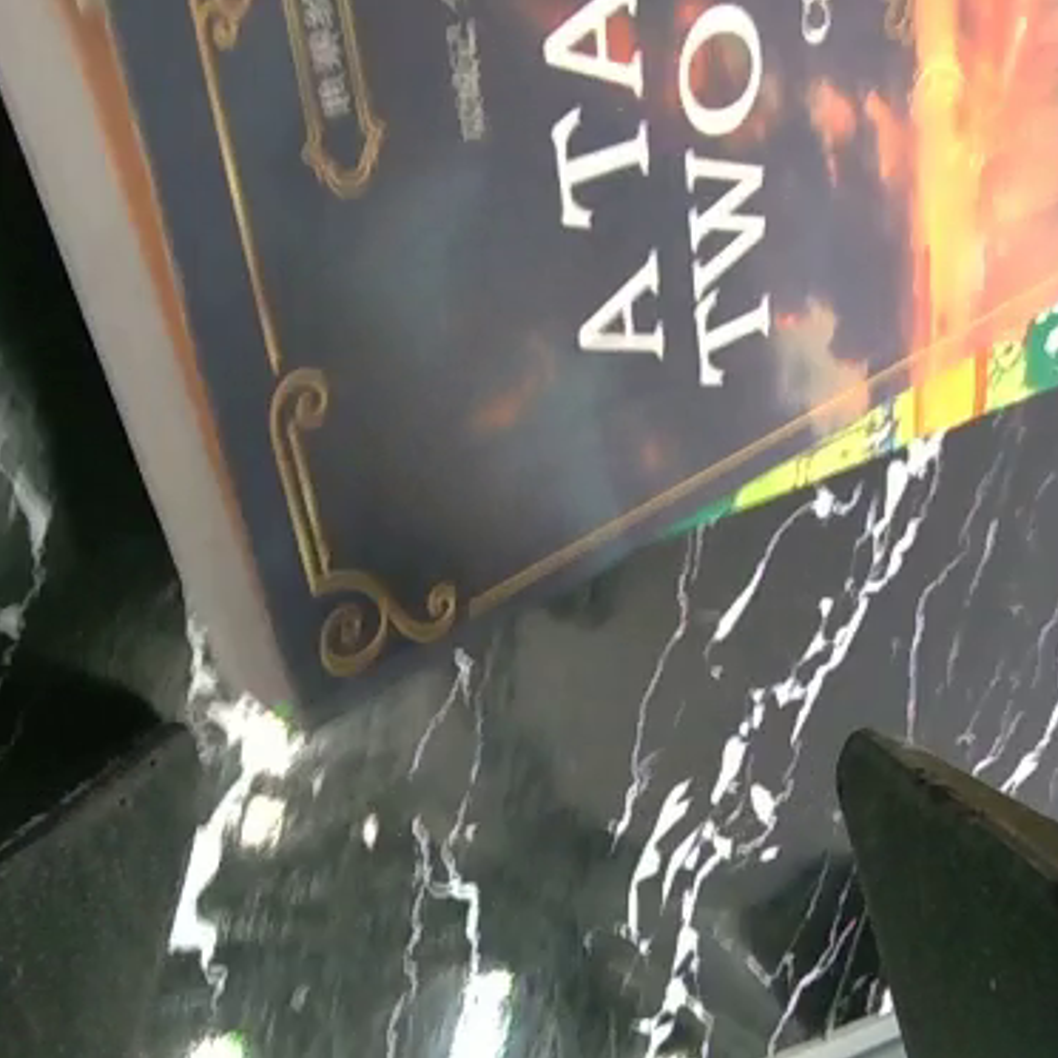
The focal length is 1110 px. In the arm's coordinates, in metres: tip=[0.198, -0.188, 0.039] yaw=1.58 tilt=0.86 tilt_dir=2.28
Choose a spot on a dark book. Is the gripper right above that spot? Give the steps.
Dark book: at (484, 246)
Going straight down, the gripper lands at: (381, 682)
Gap right in the image: about -0.016 m (measured in the arm's xy plane; from this camera angle, the point appears right of the landing spot)
Gap up in the image: about 0.066 m
Image right, in the arm's axes = (cos(yaw), sin(yaw)) = (cos(1.58), sin(1.58)) = (-0.009, 1.000)
Image up, in the arm's axes = (-sin(yaw), cos(yaw)) = (-1.000, -0.009)
Move = gap right * image right + gap up * image up = -0.016 * (-0.009, 1.000) + 0.066 * (-1.000, -0.009) = (-0.066, -0.017) m
New position = tip + move = (0.198, -0.188) + (-0.066, -0.017) = (0.132, -0.205) m
Distance to move = sqrt((-0.066)^2 + (-0.017)^2) = 0.068 m
Lined up (within 0.02 m)? 0.068 >= 0.02, so no
